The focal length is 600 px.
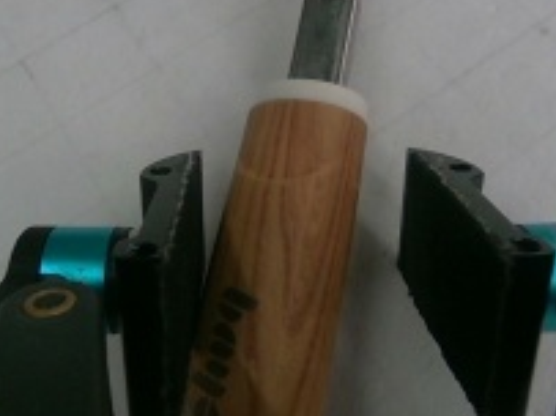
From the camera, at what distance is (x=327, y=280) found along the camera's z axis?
0.09 meters

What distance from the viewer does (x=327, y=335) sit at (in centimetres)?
9.1

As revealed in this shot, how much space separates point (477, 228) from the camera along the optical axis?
7.4 cm

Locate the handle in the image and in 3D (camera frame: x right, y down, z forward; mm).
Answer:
(286, 261), at (1, 8, 92)

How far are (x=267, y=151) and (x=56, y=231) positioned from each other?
3.6 centimetres

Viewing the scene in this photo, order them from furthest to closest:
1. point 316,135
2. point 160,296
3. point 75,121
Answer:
point 75,121
point 316,135
point 160,296

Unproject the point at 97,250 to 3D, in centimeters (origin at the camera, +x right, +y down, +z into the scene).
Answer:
(-2.2, 0.5, 7.3)

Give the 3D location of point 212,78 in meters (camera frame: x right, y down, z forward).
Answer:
(-0.014, -0.028, 0.124)

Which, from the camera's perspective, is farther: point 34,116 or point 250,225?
point 34,116

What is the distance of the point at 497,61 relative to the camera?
0.12 m

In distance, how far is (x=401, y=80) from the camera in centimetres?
12.3

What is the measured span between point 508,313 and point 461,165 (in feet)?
0.09

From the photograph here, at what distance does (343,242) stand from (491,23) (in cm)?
6.6

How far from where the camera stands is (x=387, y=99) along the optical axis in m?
0.12

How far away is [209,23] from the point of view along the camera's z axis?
128mm

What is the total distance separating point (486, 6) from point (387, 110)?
0.03 meters

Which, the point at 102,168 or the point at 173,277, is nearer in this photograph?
the point at 173,277

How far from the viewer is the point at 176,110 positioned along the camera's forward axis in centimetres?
12.2
